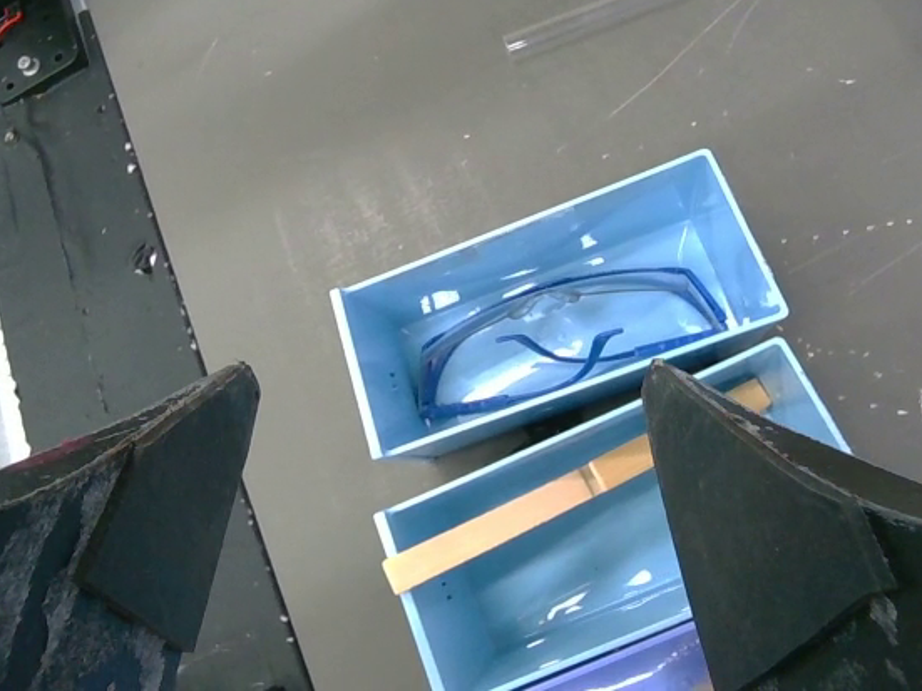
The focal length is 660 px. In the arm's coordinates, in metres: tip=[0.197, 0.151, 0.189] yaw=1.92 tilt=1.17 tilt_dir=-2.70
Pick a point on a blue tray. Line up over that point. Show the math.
Blue tray: at (583, 586)
Where the gripper would land: (527, 441)
Error right in the image ≈ 0.024 m
Error up in the image ≈ -0.064 m
Image right, in the arm's axes = (cos(yaw), sin(yaw)) = (cos(1.92), sin(1.92)) = (-0.342, 0.940)
Image up, in the arm's axes = (-sin(yaw), cos(yaw)) = (-0.940, -0.342)
Move = error right · image right + error up · image up = 0.024 · (-0.342, 0.940) + (-0.064) · (-0.940, -0.342) = (0.052, 0.044) m
New position = tip + move = (0.197, 0.151) + (0.052, 0.044) = (0.249, 0.195) m
Distance to move = √(0.052² + 0.044²) = 0.068 m
Lined up before moving (within 0.02 m)? 0.068 ≥ 0.02, so no
